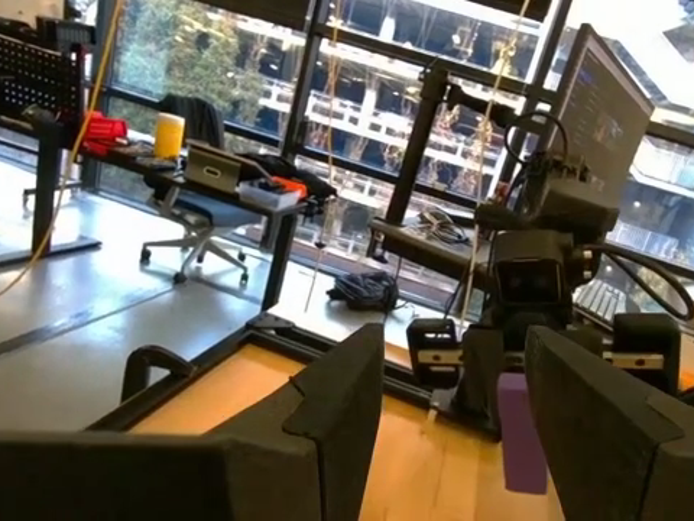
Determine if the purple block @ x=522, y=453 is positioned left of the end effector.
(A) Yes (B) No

B

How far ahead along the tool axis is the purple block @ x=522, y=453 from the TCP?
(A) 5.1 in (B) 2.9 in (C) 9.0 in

A

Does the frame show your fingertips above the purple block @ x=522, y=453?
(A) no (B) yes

B

